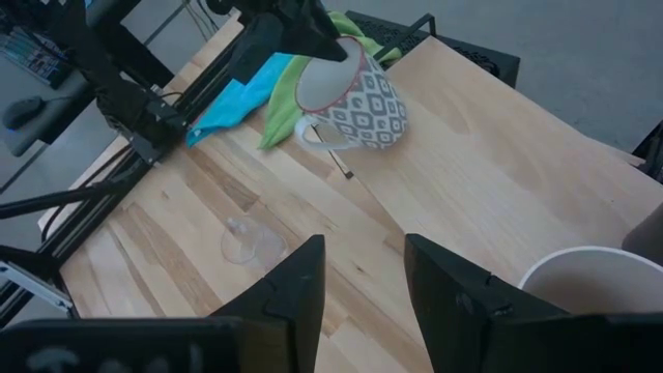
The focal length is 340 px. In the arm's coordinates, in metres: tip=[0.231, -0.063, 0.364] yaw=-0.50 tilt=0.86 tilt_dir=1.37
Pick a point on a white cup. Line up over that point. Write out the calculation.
White cup: pixel (591, 279)
Spot straight below the gripper: (436, 324)
Gap right in the picture ≈ 0.105 m
Gap up in the picture ≈ 0.007 m
Picture right, in the arm's axes = (cos(yaw), sin(yaw)) = (cos(-0.50), sin(-0.50)) = (0.878, -0.479)
Picture up, in the arm's axes = (-sin(yaw), cos(yaw)) = (0.479, 0.878)
Move = gap right × picture right + gap up × picture up = 0.105 × (0.878, -0.479) + 0.007 × (0.479, 0.878) = (0.096, -0.044) m
New position = tip + move = (0.231, -0.063) + (0.096, -0.044) = (0.327, -0.107) m
Length of the move = √(0.096² + (-0.044)²) = 0.106 m
Lined up to begin with (within 0.02 m)? 0.106 ≥ 0.02, so no
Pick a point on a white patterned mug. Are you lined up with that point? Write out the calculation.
White patterned mug: pixel (348, 102)
Spot straight below the gripper: (436, 324)
Gap right in the picture ≈ -0.042 m
Gap up in the picture ≈ 0.179 m
Picture right, in the arm's axes = (cos(yaw), sin(yaw)) = (cos(-0.50), sin(-0.50)) = (0.878, -0.479)
Picture up, in the arm's axes = (-sin(yaw), cos(yaw)) = (0.479, 0.878)
Move = gap right × picture right + gap up × picture up = -0.042 × (0.878, -0.479) + 0.179 × (0.479, 0.878) = (0.049, 0.177) m
New position = tip + move = (0.231, -0.063) + (0.049, 0.177) = (0.280, 0.114) m
Length of the move = √(0.049² + 0.177²) = 0.184 m
Lined up (within 0.02 m)? 0.184 ≥ 0.02, so no
